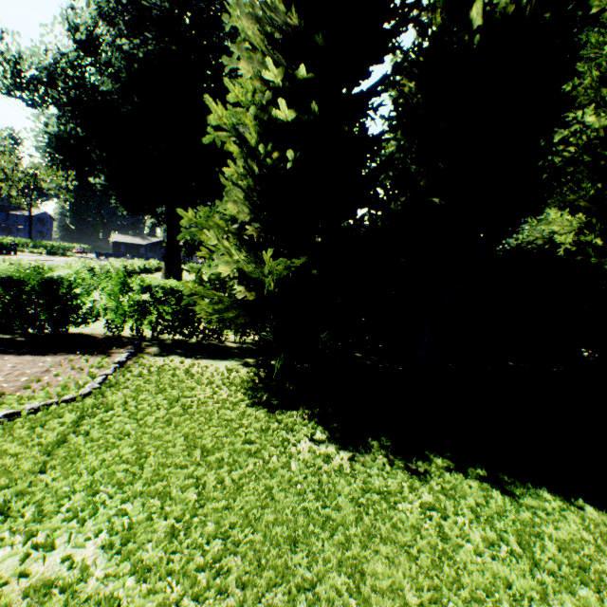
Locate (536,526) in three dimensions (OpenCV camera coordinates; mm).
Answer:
(2534, 2431, 3303)

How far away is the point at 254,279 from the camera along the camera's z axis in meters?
5.54

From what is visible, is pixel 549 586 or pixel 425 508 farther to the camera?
pixel 425 508

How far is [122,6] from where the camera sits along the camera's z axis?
14609 mm

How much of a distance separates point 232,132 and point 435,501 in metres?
6.80

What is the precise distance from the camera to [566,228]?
947 cm

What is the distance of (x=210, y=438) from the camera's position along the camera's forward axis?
167 inches

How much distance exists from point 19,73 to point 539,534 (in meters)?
26.6

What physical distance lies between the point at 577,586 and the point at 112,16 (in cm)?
2316

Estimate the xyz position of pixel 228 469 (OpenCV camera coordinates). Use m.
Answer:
(-0.92, 2.02, 3.69)

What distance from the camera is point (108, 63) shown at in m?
16.8

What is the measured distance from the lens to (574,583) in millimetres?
2744

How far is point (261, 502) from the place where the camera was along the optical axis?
3.23m

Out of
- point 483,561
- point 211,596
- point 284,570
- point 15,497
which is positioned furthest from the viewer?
point 15,497

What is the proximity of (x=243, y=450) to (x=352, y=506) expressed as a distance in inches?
61.8

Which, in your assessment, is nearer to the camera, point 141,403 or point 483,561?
point 483,561

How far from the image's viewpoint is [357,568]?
2615 millimetres

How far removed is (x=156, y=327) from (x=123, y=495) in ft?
19.7

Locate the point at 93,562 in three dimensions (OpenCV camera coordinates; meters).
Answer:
(-1.71, 2.12, 2.47)

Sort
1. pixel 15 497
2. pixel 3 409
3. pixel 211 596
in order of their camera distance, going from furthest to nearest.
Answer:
pixel 3 409 → pixel 15 497 → pixel 211 596

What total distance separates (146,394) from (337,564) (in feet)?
13.8

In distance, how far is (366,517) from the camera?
10.3ft

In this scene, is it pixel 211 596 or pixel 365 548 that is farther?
pixel 365 548
